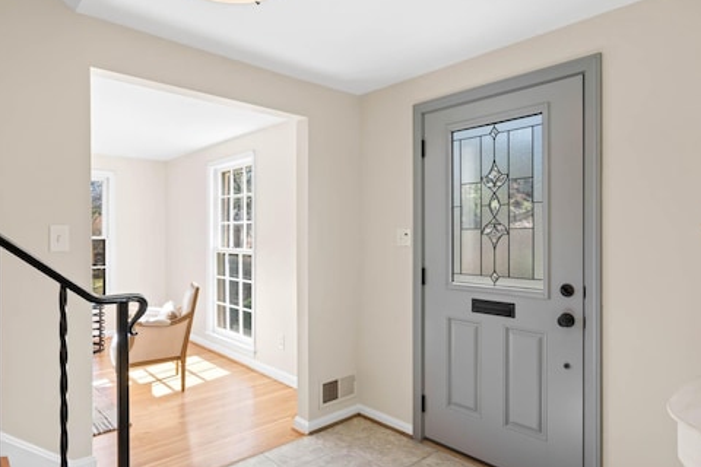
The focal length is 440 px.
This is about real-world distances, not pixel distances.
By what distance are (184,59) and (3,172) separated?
1.11 m

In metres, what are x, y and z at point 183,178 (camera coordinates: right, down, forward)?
(-2.22, -0.72, 5.86)

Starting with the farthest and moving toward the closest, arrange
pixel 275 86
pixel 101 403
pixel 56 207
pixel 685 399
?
pixel 101 403 > pixel 275 86 > pixel 56 207 > pixel 685 399

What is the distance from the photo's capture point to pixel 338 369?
3.28 m

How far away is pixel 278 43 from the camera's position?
2541 mm

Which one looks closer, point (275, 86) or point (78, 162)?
point (78, 162)

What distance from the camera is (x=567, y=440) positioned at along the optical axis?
2260 mm

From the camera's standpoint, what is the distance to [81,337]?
6.83ft

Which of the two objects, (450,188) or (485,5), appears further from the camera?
(450,188)

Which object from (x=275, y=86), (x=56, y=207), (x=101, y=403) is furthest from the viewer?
(x=101, y=403)

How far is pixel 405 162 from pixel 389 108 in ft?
1.44

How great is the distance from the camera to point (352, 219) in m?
3.38

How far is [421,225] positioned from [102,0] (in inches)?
83.1

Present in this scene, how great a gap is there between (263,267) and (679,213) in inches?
137

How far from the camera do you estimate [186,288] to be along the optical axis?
576 centimetres

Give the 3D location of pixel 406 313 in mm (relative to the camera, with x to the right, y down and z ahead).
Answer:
(392, 562, 3070)

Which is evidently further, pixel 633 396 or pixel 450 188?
pixel 450 188

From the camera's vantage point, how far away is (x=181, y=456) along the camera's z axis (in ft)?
8.81

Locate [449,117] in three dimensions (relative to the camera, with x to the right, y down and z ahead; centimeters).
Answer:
(62, -73, 283)

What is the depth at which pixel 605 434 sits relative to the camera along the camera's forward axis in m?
2.14

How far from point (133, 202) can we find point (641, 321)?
5.80 meters

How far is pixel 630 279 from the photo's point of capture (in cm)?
209

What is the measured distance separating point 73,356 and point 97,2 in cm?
166
